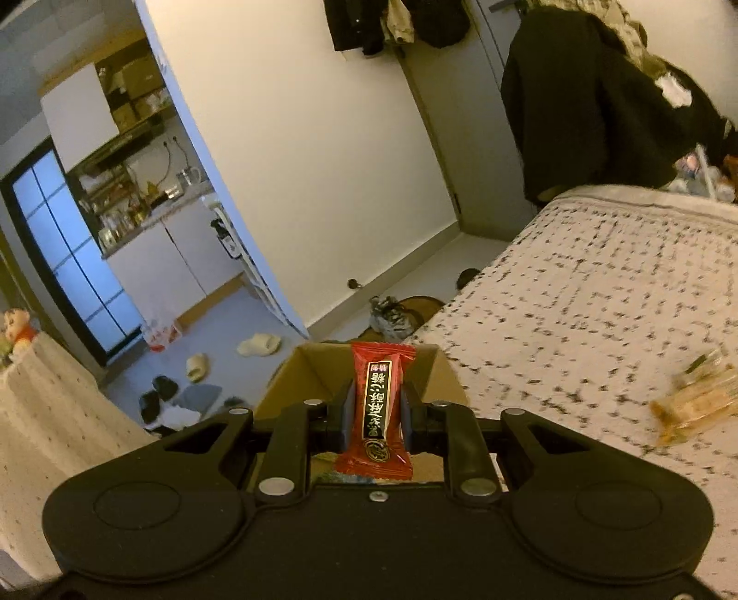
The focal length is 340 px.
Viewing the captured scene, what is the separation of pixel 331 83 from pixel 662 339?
1.358m

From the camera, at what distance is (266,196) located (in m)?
1.160

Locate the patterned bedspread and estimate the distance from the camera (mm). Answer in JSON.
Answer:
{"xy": [600, 296], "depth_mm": 340}

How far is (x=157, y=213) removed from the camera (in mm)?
1959

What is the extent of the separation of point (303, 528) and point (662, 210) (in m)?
0.598

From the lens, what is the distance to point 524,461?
0.214 ft

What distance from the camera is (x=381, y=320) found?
1174 mm

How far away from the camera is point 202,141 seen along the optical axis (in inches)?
39.09

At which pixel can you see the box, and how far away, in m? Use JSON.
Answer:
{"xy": [305, 374], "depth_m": 0.337}

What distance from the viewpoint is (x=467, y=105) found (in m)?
1.200

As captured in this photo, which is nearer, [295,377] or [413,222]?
[295,377]

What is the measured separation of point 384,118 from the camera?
4.338ft

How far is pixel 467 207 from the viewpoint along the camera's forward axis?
62.31 inches

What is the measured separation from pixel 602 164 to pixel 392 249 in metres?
1.082

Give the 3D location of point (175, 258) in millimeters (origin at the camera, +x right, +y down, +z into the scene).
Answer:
(-1386, -315, 2054)

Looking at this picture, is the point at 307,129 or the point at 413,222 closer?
the point at 307,129

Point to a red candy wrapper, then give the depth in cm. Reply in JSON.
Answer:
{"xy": [379, 406], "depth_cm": 12.2}

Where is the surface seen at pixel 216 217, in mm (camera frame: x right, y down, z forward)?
(-751, -403, 1437)

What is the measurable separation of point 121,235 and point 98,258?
374mm

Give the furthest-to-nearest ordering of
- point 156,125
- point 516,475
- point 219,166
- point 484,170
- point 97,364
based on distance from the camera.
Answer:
point 97,364 → point 156,125 → point 484,170 → point 219,166 → point 516,475
